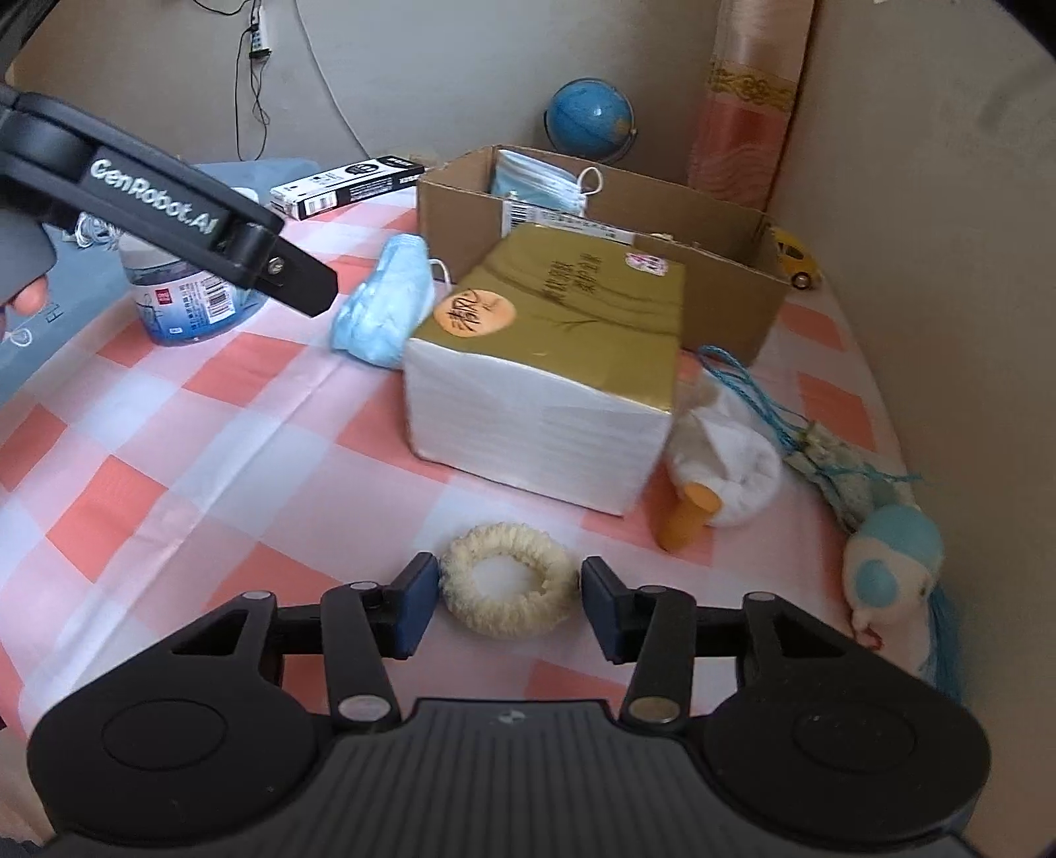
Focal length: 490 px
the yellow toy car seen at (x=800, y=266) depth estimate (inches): 14.7
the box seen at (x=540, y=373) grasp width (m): 0.091
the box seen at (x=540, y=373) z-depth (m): 0.157
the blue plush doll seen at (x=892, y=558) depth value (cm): 14.3
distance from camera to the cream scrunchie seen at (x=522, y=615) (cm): 14.1
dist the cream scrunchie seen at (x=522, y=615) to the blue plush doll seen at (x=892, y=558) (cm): 14.2
